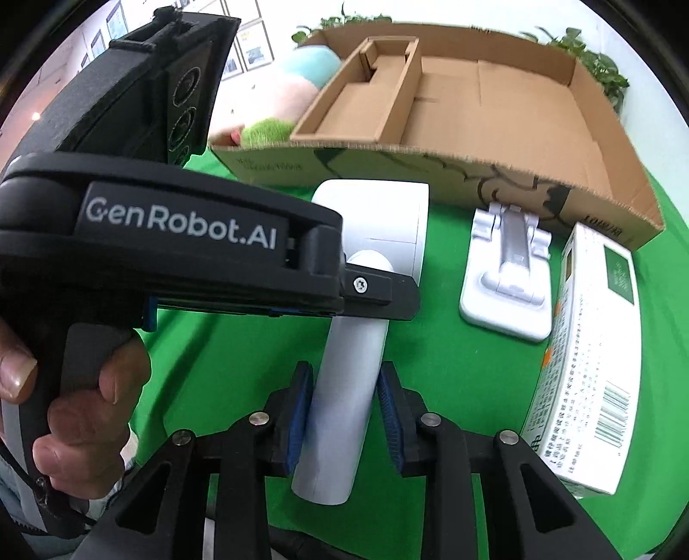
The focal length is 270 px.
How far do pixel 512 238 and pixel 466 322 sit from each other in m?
0.055

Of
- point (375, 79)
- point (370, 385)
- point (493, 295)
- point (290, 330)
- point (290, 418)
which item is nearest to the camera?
point (290, 418)

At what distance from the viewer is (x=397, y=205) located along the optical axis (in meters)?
0.101

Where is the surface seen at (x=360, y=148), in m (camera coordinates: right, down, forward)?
(0.010, -0.086, 0.135)

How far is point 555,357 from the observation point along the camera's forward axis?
94 mm

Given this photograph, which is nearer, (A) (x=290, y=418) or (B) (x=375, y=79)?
(A) (x=290, y=418)

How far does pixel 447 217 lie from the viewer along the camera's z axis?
16.2cm

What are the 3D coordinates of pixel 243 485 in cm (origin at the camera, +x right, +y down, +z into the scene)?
(-2.4, 4.6, 4.8)

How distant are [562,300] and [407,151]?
121 mm

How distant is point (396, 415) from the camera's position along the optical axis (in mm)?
82

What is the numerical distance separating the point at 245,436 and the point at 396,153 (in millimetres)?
150

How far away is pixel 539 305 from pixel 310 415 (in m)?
0.125

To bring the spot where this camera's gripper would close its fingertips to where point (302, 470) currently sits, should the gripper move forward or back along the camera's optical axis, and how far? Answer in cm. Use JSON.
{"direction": "back", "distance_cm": 3.7}

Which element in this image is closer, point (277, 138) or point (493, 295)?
point (493, 295)

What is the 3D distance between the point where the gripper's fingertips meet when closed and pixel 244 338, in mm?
64

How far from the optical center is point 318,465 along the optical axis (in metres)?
0.091

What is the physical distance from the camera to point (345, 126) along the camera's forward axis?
164mm

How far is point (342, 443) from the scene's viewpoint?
9.3 cm

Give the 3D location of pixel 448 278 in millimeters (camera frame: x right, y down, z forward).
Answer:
(61, -10, 144)

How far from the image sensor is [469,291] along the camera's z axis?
12.5cm

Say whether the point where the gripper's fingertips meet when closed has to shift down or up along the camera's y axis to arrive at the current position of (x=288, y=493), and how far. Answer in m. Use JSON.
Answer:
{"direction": "down", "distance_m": 0.069}

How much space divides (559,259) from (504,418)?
0.108 meters

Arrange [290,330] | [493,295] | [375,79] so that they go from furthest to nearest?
[375,79] > [290,330] > [493,295]

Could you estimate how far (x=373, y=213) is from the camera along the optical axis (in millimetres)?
102

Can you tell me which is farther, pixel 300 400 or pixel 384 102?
pixel 384 102

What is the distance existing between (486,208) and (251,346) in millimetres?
171

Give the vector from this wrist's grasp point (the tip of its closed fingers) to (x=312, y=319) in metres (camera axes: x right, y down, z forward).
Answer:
(-0.018, -0.023, 0.016)
